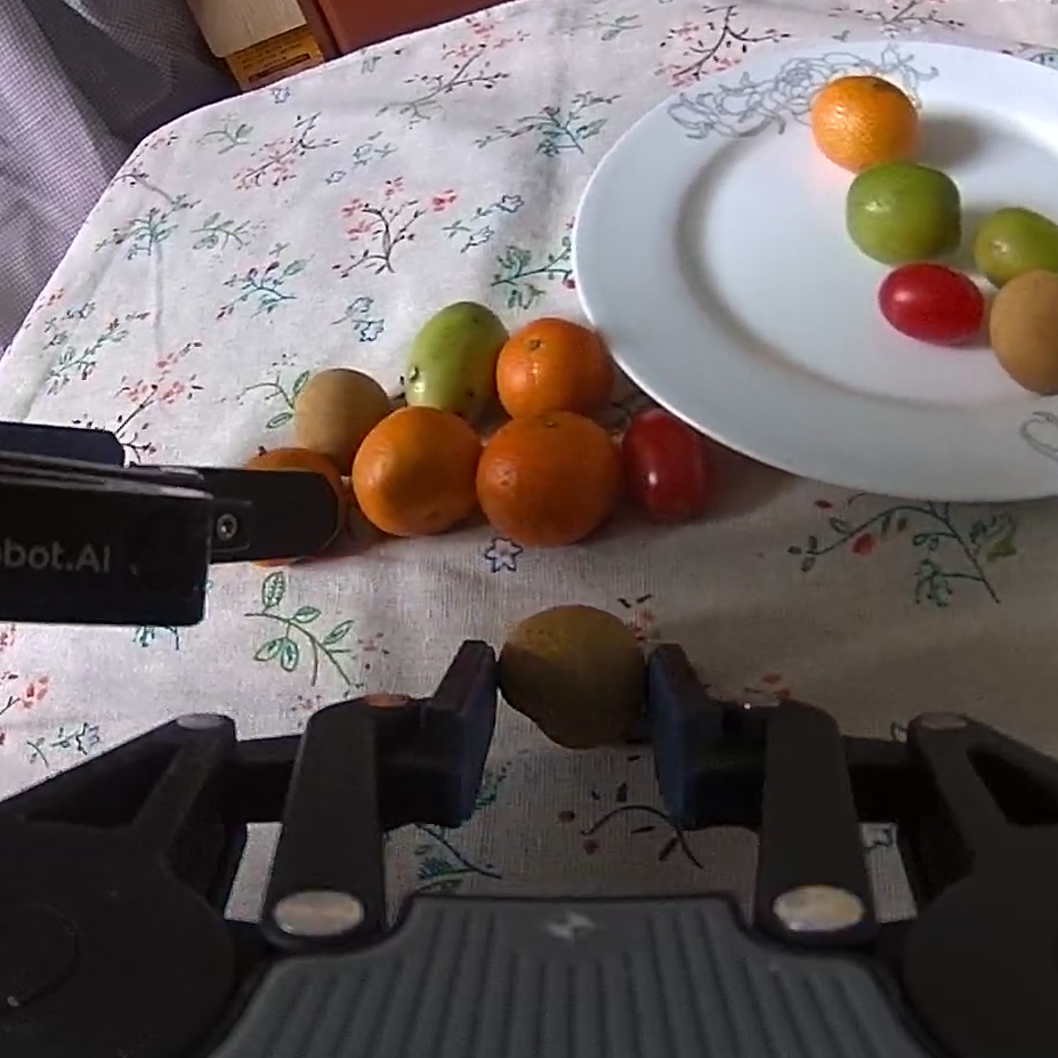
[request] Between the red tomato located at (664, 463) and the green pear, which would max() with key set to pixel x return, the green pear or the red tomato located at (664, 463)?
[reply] the red tomato
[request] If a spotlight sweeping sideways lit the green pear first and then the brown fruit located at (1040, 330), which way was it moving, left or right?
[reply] right
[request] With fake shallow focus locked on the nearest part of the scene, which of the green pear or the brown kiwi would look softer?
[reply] the green pear
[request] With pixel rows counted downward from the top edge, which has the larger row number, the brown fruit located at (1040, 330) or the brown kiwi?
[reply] the brown kiwi
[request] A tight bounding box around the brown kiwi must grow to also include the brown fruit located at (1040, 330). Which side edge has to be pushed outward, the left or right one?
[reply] right
